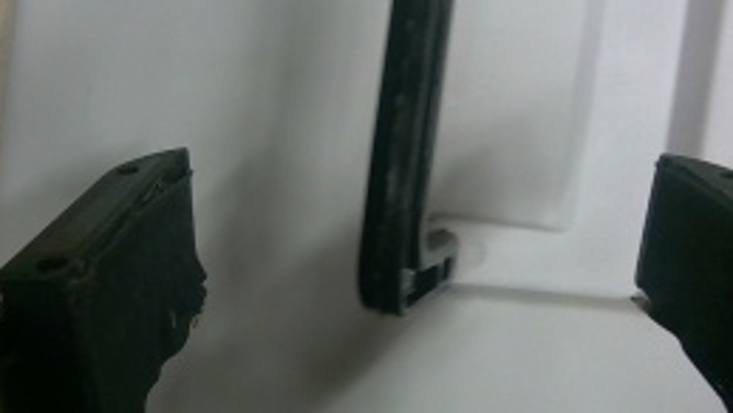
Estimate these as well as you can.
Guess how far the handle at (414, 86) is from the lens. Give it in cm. 8.0 centimetres.
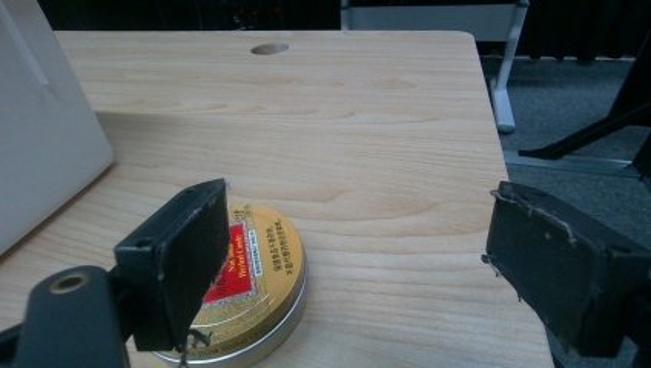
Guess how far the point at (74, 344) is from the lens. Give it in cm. 4.6 centimetres.
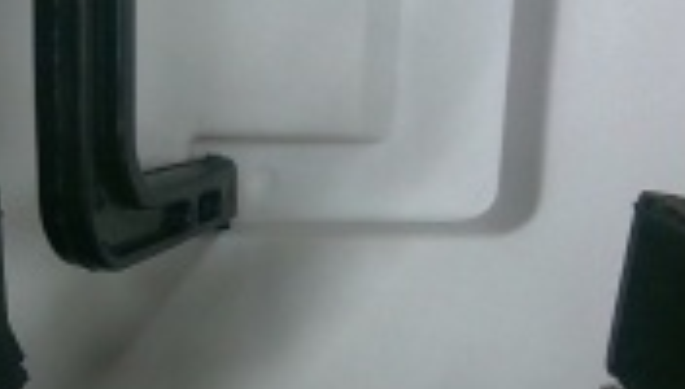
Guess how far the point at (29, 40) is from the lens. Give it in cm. 12.5 centimetres.
